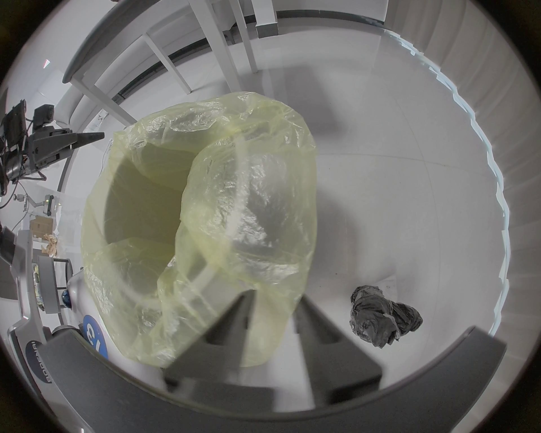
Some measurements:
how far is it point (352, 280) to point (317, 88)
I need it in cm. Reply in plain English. Approximately 60 cm.
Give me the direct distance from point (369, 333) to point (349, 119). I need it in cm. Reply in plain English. I'd say 51 cm.
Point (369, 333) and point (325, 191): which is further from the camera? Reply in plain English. Point (325, 191) is the farther one.
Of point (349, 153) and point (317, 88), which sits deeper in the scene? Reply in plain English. Point (317, 88), by depth.
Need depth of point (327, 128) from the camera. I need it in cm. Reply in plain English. I'd say 36 cm.
